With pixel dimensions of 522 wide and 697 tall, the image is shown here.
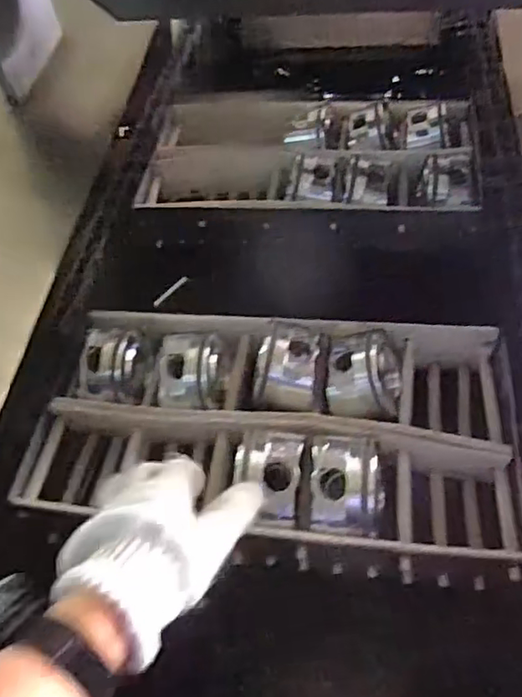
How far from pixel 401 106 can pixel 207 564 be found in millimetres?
657

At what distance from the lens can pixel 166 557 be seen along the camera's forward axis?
0.331 metres

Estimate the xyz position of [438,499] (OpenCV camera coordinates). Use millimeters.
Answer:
(157, 133, 518)

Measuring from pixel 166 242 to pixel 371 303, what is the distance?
0.283m

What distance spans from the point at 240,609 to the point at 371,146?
0.641 metres

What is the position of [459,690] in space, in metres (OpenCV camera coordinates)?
(0.230, 0.396, 0.683)

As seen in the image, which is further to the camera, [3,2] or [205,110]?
[205,110]

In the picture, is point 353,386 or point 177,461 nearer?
point 177,461

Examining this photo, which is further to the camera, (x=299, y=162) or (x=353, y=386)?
(x=299, y=162)

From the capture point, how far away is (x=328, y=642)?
2.543 feet

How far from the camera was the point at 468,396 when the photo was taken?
0.577 m

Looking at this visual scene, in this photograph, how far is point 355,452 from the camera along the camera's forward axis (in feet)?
1.510

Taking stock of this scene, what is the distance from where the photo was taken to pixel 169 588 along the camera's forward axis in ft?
1.058

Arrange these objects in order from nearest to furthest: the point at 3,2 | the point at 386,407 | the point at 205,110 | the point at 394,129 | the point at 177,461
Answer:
the point at 177,461 → the point at 386,407 → the point at 3,2 → the point at 394,129 → the point at 205,110

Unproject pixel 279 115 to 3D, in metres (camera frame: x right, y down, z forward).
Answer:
(0.027, -0.336, 0.849)

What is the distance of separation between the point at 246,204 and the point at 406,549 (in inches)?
18.11

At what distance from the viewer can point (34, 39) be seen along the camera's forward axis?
701 mm

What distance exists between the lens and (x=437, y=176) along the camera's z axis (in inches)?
26.03

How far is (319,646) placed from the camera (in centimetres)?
77.6

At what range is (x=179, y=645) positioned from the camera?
2.613ft

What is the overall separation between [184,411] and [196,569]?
0.210m

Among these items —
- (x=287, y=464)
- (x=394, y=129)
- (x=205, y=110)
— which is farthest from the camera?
(x=205, y=110)

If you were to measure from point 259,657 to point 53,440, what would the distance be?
0.450 meters
